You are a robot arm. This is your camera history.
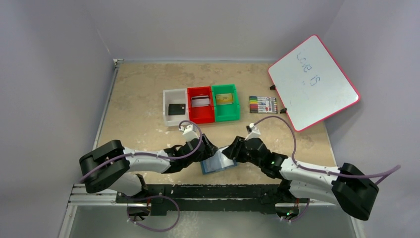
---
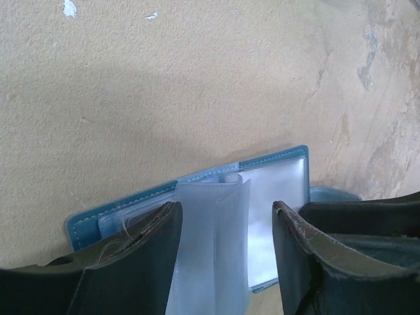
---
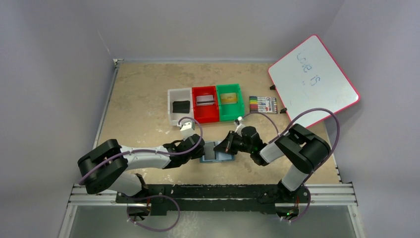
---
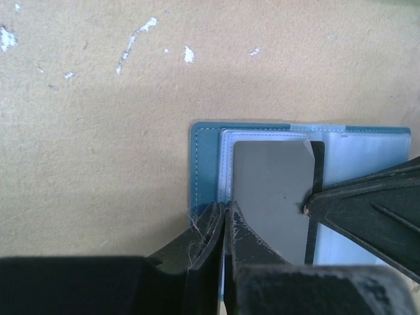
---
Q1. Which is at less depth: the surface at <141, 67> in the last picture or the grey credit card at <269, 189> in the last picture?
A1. The surface at <141, 67> in the last picture.

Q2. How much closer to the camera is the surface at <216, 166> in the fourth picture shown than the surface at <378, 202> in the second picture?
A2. 3.6 cm.

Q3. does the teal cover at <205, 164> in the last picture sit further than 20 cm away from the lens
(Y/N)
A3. N.

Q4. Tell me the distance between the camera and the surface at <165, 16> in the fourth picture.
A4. 13.3 cm.

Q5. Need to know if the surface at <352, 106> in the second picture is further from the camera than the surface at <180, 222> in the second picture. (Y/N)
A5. Y.

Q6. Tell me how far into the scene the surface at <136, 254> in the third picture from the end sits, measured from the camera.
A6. 8.7 cm.

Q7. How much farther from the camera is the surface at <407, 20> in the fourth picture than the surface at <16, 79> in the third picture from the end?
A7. 7.0 cm.

